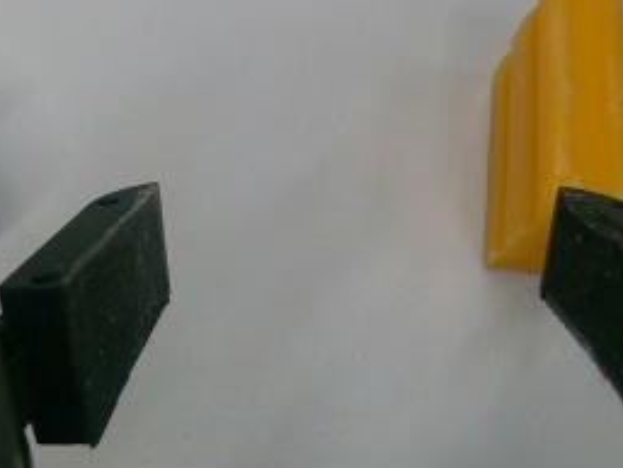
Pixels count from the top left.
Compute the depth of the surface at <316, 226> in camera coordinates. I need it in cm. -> Estimated at 23.7 cm.
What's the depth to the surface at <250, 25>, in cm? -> Around 27.9 cm.
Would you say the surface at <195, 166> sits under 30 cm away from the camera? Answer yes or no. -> yes
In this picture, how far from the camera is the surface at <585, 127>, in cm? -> The depth is 17.6 cm.
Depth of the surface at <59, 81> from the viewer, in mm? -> Around 264 mm.
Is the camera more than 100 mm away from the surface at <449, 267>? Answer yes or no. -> yes
